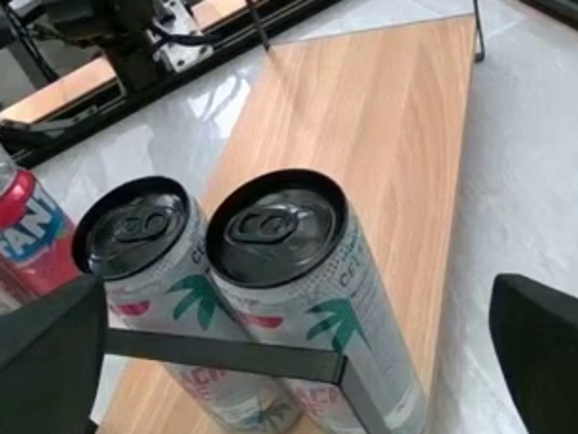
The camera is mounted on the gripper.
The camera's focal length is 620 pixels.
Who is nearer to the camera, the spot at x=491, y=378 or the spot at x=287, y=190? the spot at x=287, y=190
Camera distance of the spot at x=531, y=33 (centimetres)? 57.2 centimeters
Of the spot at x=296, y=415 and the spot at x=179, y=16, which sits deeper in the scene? the spot at x=179, y=16
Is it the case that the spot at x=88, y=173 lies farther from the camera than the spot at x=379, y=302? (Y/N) Y
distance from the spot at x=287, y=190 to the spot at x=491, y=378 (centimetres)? 20.8 centimeters
